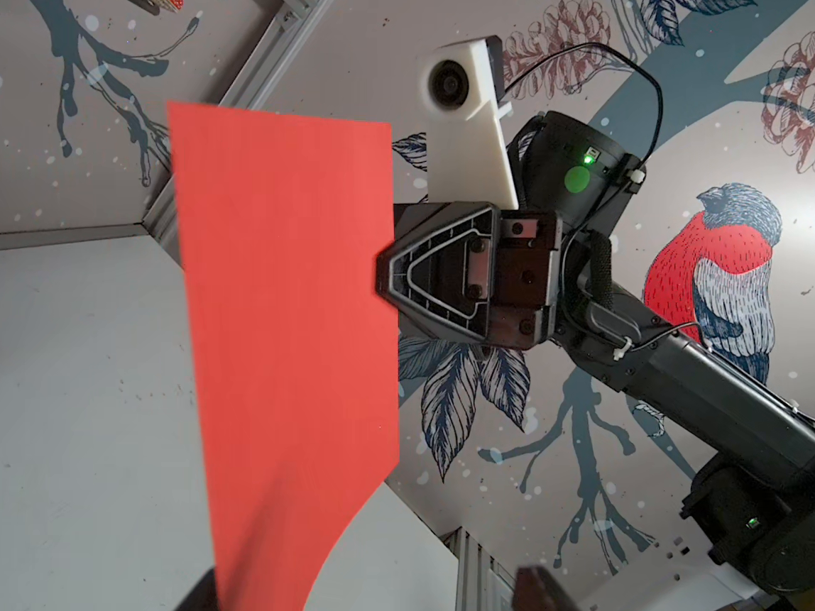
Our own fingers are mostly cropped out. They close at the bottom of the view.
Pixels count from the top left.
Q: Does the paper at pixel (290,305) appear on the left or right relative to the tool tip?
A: left
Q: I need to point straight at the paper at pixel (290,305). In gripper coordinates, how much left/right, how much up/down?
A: left 2.2 cm / up 3.8 cm
